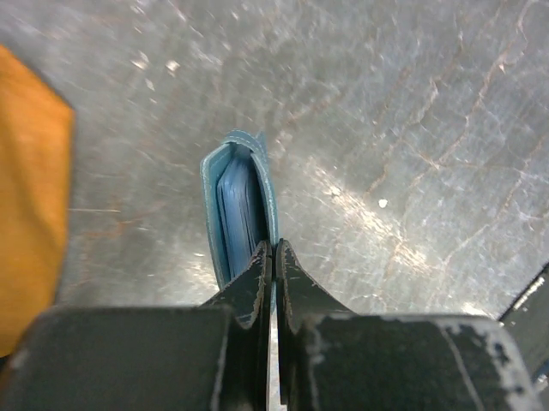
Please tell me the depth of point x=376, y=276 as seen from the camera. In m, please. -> 0.284
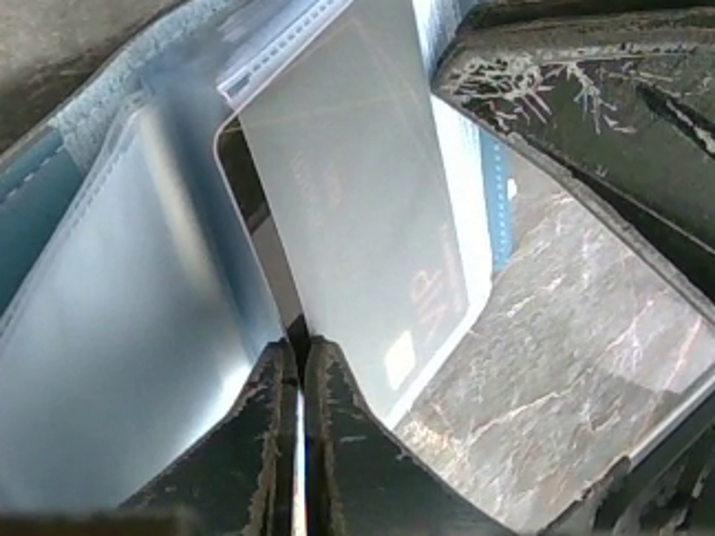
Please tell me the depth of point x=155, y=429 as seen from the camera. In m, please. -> 0.133
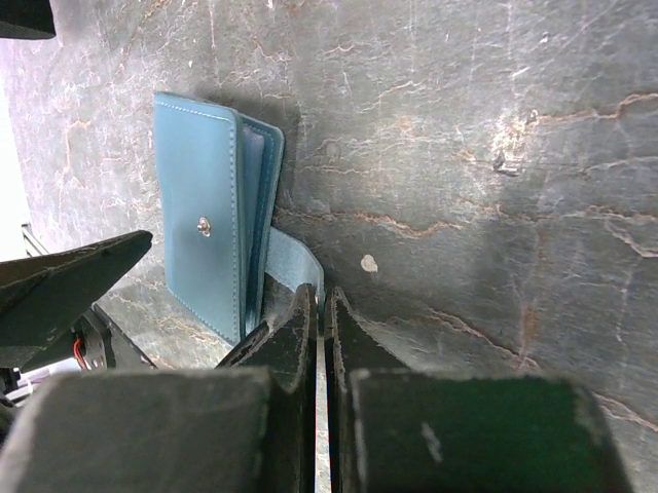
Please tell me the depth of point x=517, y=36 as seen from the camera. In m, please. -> 0.093
